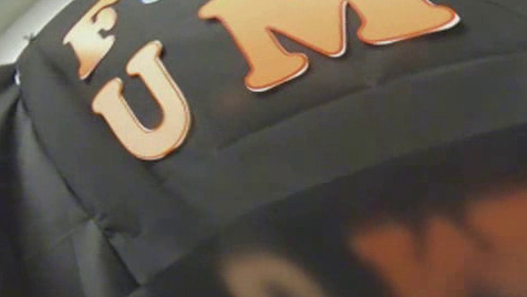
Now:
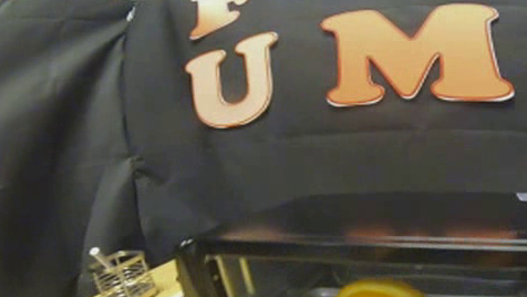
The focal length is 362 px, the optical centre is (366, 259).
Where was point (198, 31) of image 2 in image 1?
[84, 68]
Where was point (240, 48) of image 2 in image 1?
[131, 69]
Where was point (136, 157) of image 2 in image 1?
[98, 217]
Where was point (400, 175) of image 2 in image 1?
[368, 146]
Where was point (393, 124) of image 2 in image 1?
[338, 91]
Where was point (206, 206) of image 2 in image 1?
[181, 247]
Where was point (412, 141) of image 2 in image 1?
[365, 102]
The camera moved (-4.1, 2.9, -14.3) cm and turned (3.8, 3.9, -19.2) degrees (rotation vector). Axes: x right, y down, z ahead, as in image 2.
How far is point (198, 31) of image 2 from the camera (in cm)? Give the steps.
Same point in image 1: (84, 68)
Lens distortion: too large to triangulate
Estimated depth: about 71.7 cm
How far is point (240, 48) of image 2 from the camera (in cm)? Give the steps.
Same point in image 1: (131, 69)
Lens distortion: too large to triangulate
Estimated depth: about 71.4 cm
